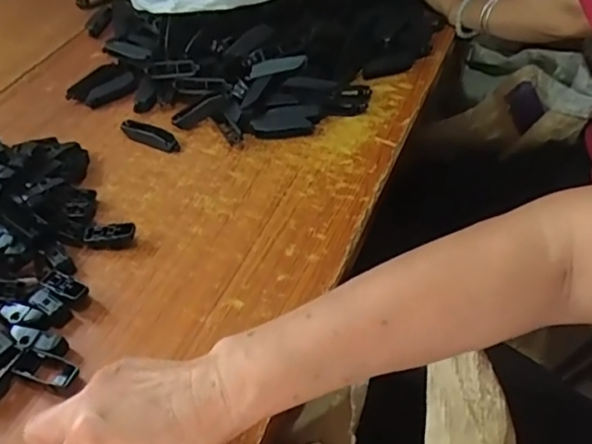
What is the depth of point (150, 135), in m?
0.622
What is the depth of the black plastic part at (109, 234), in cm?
52.7
